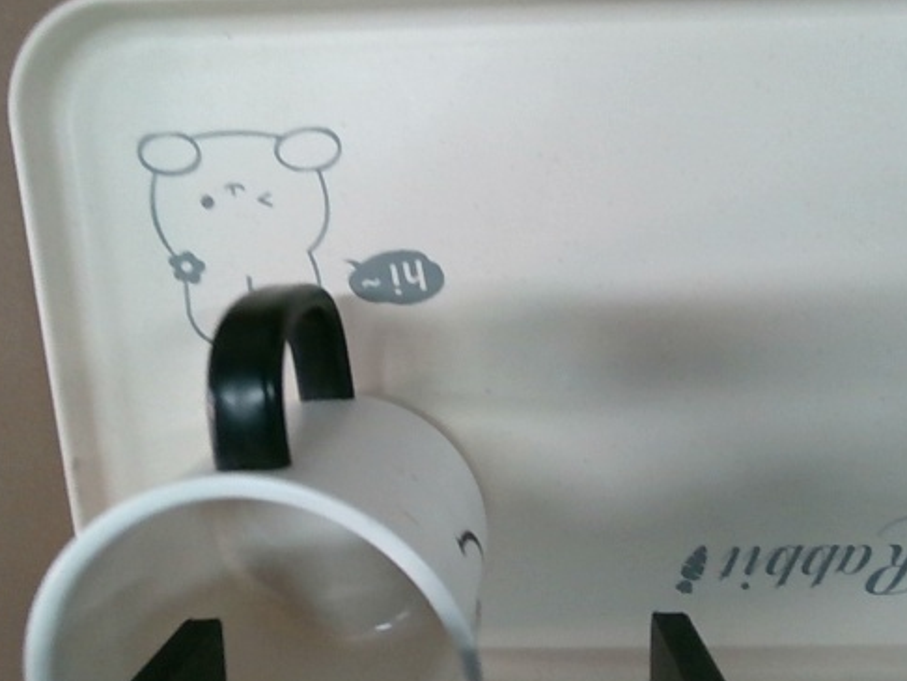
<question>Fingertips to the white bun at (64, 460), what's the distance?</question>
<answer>no white bun visible</answer>
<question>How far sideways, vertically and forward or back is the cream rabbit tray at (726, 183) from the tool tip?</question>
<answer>right 0.079 meters, up 0.108 meters, forward 0.052 meters</answer>
